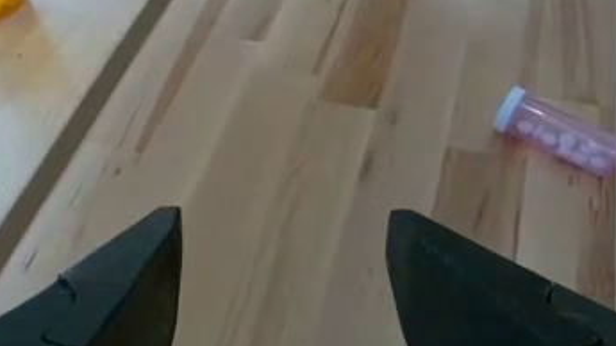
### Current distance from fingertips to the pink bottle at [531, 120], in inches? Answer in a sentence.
The gap from the gripper tips to the pink bottle at [531, 120] is around 10.3 in.

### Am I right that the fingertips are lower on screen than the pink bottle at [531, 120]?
Yes.

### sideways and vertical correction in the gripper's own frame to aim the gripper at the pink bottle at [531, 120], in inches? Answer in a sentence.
To line the gripper up with the pink bottle at [531, 120] in its own frame, it should move 5.9 in to the right and 1.8 in down.

